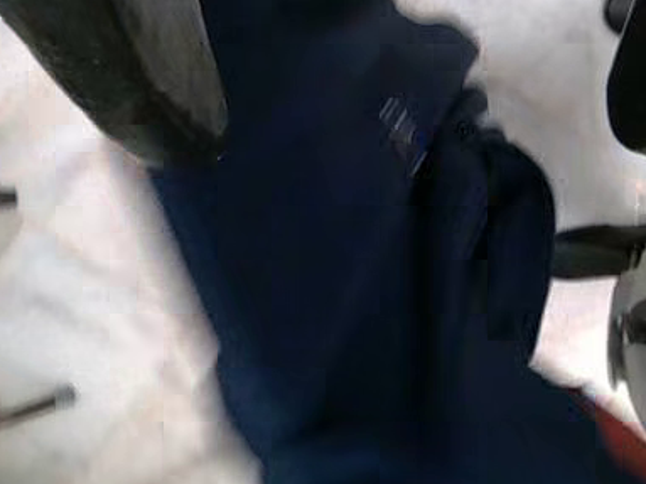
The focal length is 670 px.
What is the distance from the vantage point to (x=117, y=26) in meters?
0.064

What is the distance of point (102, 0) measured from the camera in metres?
0.062

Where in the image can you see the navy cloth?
(380, 333)

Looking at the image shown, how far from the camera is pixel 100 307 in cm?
98.9

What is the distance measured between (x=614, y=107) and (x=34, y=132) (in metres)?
0.943

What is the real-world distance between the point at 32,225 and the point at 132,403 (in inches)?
11.61

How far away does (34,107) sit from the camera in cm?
91.9

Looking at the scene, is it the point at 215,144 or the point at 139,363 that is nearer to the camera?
the point at 215,144

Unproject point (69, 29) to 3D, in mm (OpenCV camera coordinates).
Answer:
(-24, -20, 64)

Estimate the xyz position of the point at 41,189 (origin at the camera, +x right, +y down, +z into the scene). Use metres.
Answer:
(-0.383, -0.073, 0.951)

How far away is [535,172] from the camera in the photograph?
0.841 ft

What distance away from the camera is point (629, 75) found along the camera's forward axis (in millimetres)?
91

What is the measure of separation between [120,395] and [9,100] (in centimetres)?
44.4

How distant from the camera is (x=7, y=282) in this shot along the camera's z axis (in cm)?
99.9

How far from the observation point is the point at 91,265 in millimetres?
971

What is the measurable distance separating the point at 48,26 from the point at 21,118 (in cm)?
95.4

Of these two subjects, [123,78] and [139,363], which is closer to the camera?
[123,78]

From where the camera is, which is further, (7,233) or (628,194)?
(7,233)
